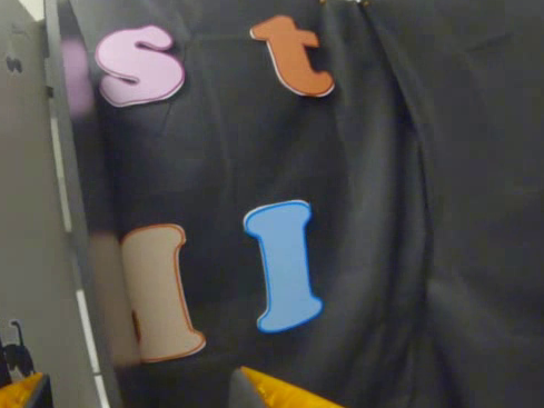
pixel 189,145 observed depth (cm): 70.9
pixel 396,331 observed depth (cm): 86.1
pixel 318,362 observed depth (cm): 77.3
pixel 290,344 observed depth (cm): 75.0
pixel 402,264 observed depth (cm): 87.7
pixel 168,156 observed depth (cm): 69.0
